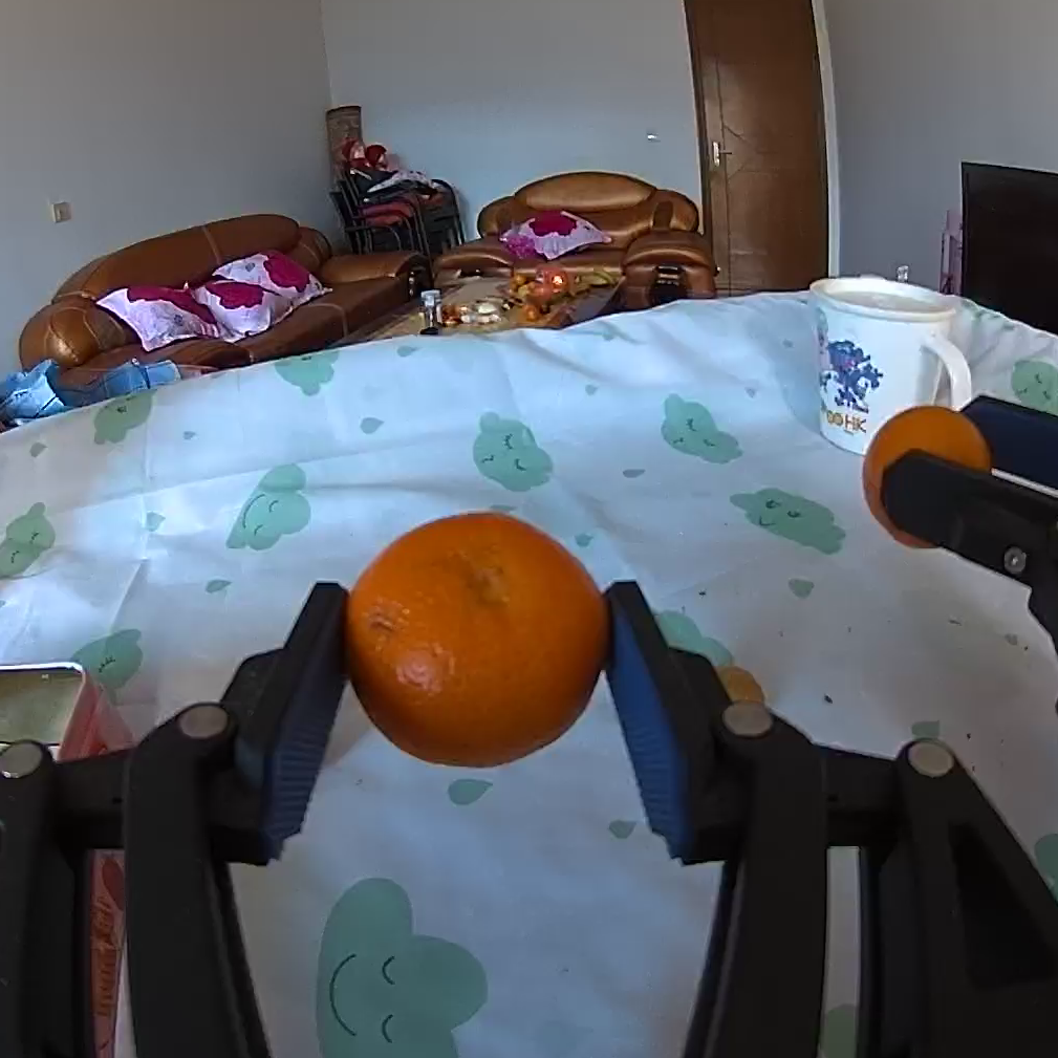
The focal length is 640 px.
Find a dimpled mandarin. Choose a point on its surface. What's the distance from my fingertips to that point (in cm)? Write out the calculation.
Where the fingertips would meet: at (473, 602), depth ~ 13.1 cm
Dimpled mandarin: at (478, 633), depth ~ 9.5 cm
Forward = object depth - fingertip depth = 9.5 - 13.1 = -3.6 cm
Right of the fingertips ~ 0.1 cm
Down from the fingertips ~ -0.4 cm
Distance = sqrt(forward**2 + right**2 + down**2) = sqrt((-3.6)**2 + 0.1**2 + (-0.4)**2) = 3.6 cm
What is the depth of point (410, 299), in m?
3.444
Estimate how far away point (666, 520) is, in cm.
30.8
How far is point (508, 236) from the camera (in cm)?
355.4
